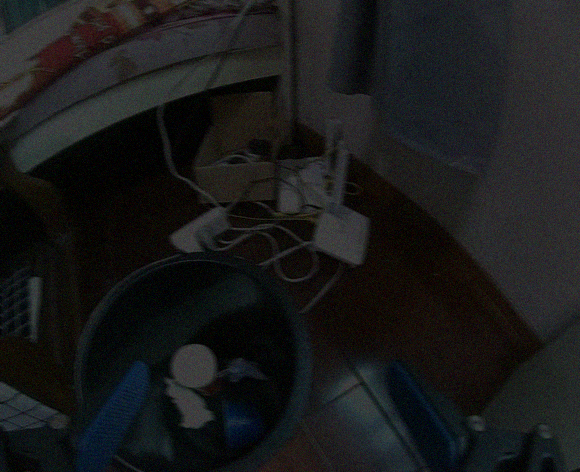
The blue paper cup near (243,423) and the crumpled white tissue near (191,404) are 0.109 metres apart.
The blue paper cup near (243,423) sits 0.316 metres from the camera.
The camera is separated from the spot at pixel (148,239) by 0.662 metres.
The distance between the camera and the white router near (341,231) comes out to 0.605 metres.
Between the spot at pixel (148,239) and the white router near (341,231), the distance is 0.467 metres.
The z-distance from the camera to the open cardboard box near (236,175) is 0.678 metres.
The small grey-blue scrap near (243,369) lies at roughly 0.397 metres from the camera.
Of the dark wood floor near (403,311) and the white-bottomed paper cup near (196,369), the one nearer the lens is the white-bottomed paper cup.
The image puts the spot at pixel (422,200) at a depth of 0.605 metres.
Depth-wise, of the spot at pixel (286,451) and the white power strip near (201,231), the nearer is the spot at pixel (286,451).
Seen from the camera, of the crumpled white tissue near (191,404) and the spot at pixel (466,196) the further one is the spot at pixel (466,196).
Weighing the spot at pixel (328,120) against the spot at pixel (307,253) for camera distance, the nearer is the spot at pixel (307,253).
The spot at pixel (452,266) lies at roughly 0.563 metres from the camera.
